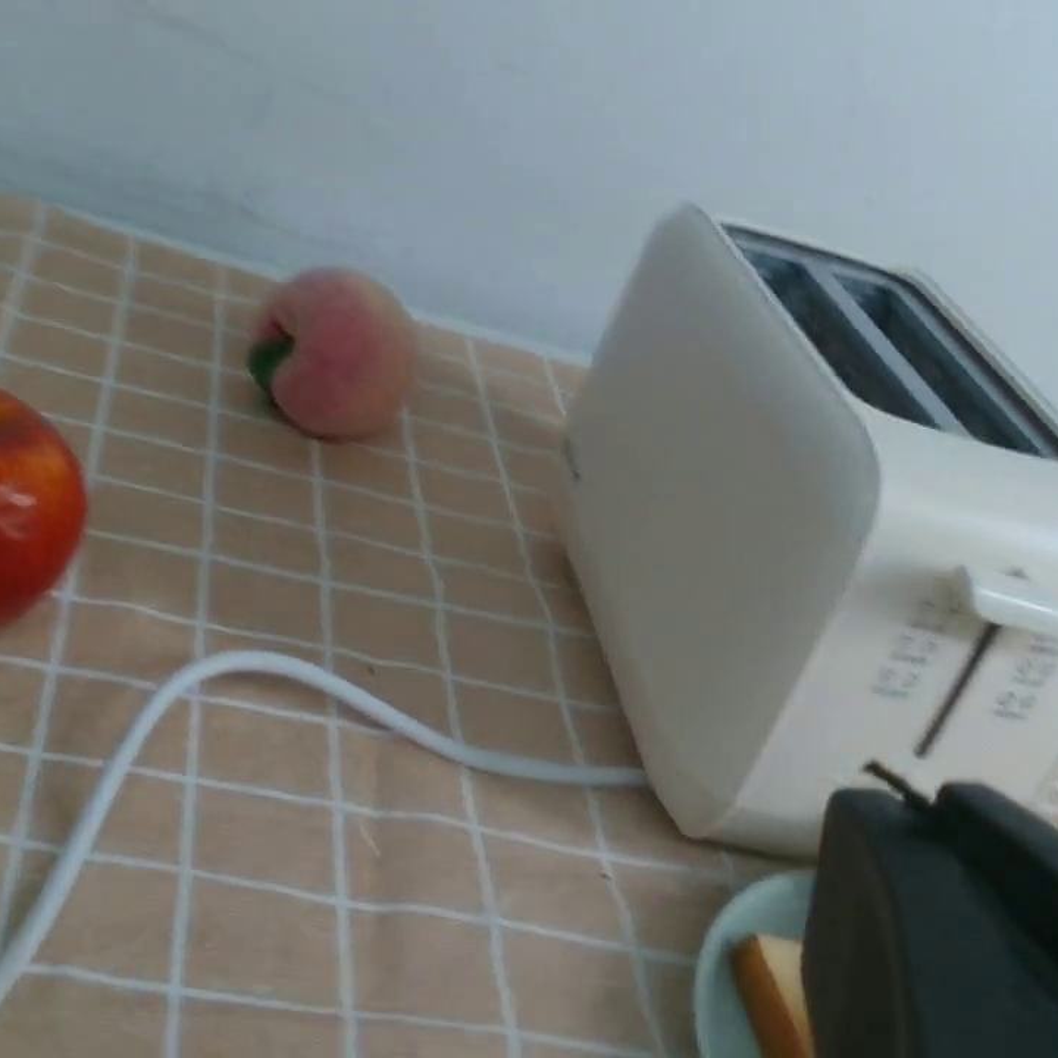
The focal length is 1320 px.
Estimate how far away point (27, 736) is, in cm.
39.9
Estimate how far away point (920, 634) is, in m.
0.395
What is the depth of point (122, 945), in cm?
35.4
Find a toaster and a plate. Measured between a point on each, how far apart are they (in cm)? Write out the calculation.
Toaster: at (867, 553), depth ≈ 38.1 cm
Plate: at (769, 908), depth ≈ 42.7 cm
Gap across the image ≈ 11.5 cm
Depth gap = 42.7 - 38.1 = 4.6 cm
Distance = √(gap across the image² + depth gap²) = √(11.5² + 4.6²) = 12.4 cm
